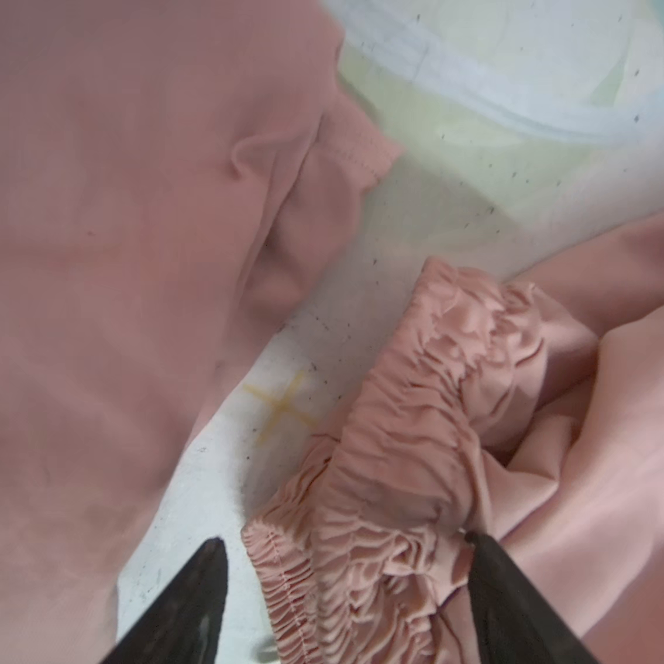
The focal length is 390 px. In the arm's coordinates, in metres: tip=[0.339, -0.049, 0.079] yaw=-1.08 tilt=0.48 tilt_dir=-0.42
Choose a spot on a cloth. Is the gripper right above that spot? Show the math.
Cloth: at (86, 176)
Spot straight below the gripper: (347, 564)
Error right in the picture ≈ -0.052 m
Error up in the picture ≈ 0.086 m
Picture right, in the arm's axes = (cos(yaw), sin(yaw)) = (cos(-1.08), sin(-1.08)) = (0.471, -0.882)
Picture up, in the arm's axes = (-sin(yaw), cos(yaw)) = (0.882, 0.471)
Move = error right · picture right + error up · picture up = -0.052 · (0.471, -0.882) + 0.086 · (0.882, 0.471) = (0.051, 0.086) m
Target = tip + move = (0.339, -0.049) + (0.051, 0.086) = (0.390, 0.037) m
Length of the move = √(0.051² + 0.086²) = 0.100 m
Lined up (within 0.02 m)? 0.100 ≥ 0.02, so no
